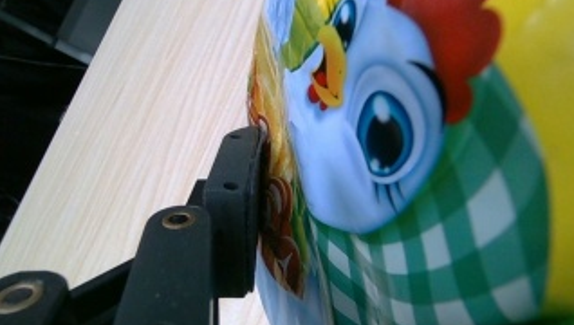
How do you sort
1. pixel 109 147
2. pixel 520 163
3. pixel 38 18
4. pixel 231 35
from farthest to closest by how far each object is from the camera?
pixel 38 18 → pixel 109 147 → pixel 231 35 → pixel 520 163

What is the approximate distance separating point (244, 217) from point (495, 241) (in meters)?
0.046

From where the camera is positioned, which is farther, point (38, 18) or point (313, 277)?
point (38, 18)

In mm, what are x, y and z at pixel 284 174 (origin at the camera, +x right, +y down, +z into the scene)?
(-1, 3, 88)

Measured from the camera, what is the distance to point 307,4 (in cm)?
7.1

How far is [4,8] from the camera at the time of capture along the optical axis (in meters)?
1.304

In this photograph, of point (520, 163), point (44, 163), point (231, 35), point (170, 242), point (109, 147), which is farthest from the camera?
point (44, 163)

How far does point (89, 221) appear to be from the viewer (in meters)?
0.332

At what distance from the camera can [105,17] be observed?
1446 millimetres

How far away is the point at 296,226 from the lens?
3.27 inches

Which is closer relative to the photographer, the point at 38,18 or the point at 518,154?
the point at 518,154

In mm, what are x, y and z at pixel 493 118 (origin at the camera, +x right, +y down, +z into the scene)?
(23, -5, 43)

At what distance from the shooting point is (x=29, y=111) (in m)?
1.561

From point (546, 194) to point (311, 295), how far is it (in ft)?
0.171

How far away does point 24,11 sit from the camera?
1369 millimetres

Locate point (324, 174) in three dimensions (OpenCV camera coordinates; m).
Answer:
(0.007, 0.002, 0.070)

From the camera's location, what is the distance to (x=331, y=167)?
68 millimetres

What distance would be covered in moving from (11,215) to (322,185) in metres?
1.929

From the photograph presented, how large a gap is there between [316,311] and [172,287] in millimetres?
35

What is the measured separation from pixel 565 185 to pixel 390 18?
2.9 centimetres

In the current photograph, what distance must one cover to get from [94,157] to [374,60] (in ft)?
1.194

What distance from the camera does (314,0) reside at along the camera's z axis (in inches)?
2.70

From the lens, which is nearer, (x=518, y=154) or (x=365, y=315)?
(x=518, y=154)
